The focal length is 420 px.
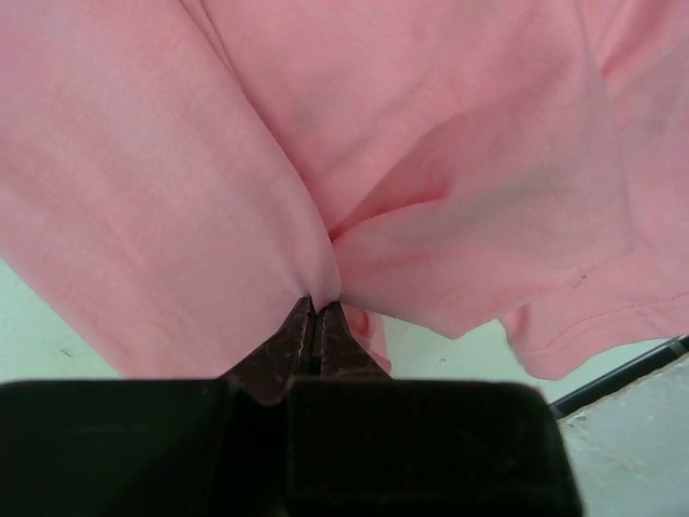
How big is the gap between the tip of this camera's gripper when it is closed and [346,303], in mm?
19

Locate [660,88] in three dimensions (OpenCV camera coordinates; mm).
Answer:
(100, -54, 130)

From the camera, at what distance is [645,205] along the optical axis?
0.156 m

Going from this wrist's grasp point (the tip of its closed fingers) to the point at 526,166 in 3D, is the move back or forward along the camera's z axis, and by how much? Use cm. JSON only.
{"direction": "back", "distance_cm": 2.1}

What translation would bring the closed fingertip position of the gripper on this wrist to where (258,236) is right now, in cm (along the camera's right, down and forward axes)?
(-2.4, -2.7, 0.9)

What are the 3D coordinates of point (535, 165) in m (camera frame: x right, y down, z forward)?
(0.060, -0.030, 0.128)

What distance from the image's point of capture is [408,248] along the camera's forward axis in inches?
6.00

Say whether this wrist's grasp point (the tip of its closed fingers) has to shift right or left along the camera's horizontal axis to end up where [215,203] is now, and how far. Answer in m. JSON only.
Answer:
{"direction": "left", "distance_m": 0.038}

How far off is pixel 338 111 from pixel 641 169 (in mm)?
109

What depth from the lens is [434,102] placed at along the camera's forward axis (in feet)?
0.433

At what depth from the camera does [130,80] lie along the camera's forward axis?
12.4 centimetres

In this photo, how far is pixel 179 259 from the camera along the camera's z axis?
161 mm

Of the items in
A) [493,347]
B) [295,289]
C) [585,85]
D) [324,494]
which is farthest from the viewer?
[493,347]

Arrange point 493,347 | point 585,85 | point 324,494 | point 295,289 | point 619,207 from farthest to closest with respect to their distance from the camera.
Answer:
point 493,347
point 295,289
point 619,207
point 585,85
point 324,494

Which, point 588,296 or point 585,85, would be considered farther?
point 588,296

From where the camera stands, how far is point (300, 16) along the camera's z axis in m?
0.118

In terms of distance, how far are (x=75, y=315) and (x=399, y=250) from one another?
0.129 meters

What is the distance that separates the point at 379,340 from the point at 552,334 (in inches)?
3.04

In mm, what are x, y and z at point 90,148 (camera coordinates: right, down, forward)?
(-83, -39, 141)

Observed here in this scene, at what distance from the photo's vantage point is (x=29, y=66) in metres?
0.127

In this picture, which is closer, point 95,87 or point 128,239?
point 95,87

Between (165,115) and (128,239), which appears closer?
(165,115)

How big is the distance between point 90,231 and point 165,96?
0.059 m

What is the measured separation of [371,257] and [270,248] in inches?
1.52

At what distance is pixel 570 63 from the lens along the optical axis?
11.4 cm

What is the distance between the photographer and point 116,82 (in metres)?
0.125

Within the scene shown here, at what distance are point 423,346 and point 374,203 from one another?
8.2cm
